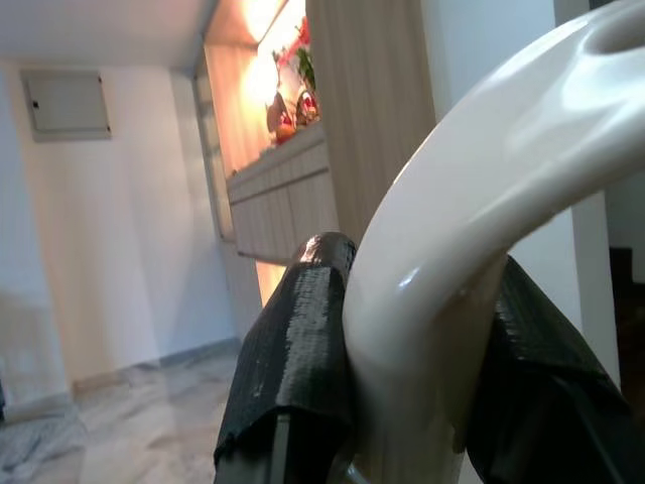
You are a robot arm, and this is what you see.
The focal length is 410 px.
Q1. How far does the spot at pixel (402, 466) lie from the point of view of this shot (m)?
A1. 0.066 m.

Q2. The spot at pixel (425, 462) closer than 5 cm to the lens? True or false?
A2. False.

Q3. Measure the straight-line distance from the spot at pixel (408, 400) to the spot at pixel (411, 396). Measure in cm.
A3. 0.1 cm.

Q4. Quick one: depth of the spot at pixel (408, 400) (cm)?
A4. 6.1 cm.

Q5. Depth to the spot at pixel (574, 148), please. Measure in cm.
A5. 6.3 cm.

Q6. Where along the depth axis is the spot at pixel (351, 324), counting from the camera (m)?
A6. 0.063 m.

